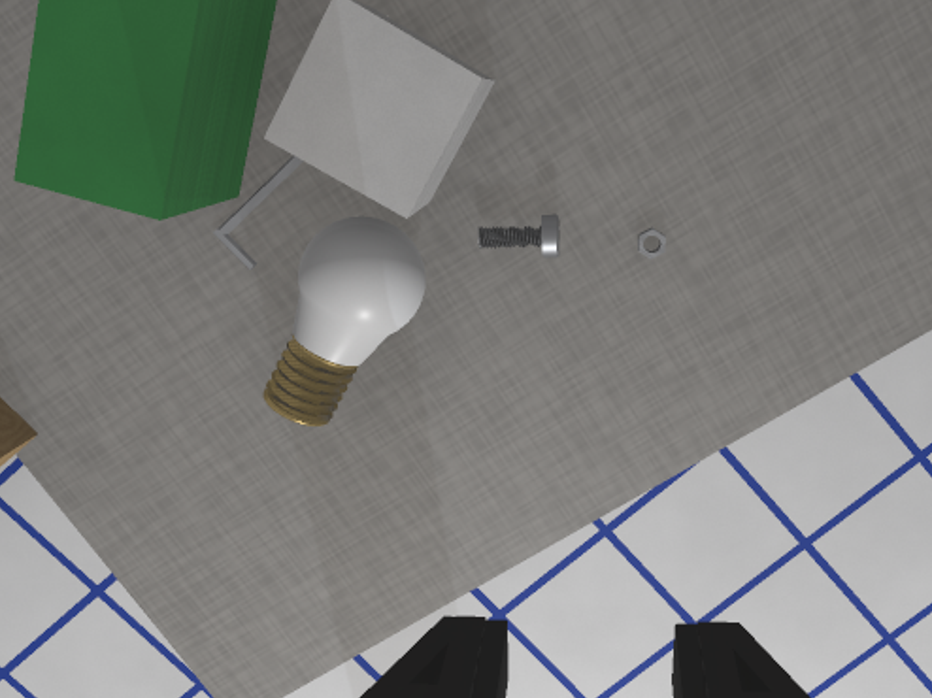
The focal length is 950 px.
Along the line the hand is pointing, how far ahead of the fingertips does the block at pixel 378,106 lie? 20.5 cm
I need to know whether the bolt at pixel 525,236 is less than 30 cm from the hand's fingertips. yes
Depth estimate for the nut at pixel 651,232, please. 34.3 cm
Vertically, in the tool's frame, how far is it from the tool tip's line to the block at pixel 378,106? up: 3.4 cm
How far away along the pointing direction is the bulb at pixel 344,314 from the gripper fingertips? 20.5 cm
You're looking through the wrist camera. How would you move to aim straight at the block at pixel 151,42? left: 12.4 cm, then up: 5.4 cm
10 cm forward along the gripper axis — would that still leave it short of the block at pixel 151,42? yes
